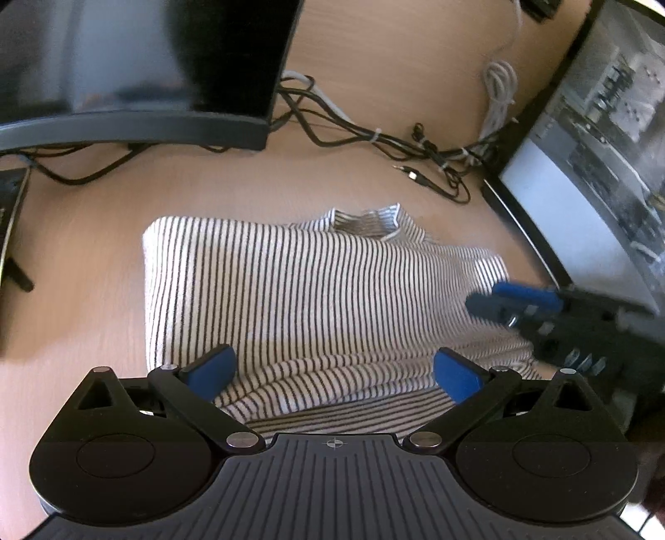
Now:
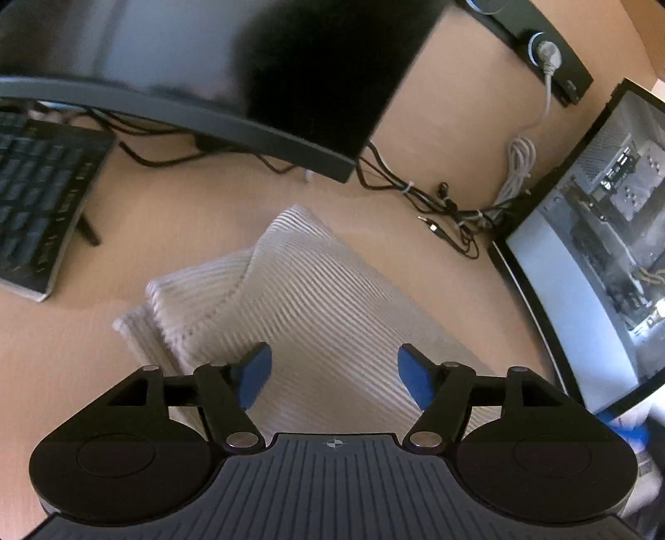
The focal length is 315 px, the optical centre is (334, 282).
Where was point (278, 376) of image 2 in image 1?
hidden
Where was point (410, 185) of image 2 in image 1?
[377, 133]
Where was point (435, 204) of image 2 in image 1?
[412, 148]
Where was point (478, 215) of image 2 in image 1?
[463, 153]
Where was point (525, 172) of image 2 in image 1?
[508, 99]
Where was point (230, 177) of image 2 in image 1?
[164, 170]
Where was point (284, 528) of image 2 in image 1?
on the gripper
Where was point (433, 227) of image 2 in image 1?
[413, 175]
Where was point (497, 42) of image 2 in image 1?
out of view
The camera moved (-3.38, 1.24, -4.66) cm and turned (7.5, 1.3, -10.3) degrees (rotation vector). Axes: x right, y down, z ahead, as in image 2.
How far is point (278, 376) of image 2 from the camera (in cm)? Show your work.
Match in image 1: hidden, so can't triangulate
Depth: about 14.2 cm
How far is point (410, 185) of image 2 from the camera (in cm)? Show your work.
Match in image 1: (377, 133)
Lens distortion: too large to triangulate
Depth: about 42.1 cm
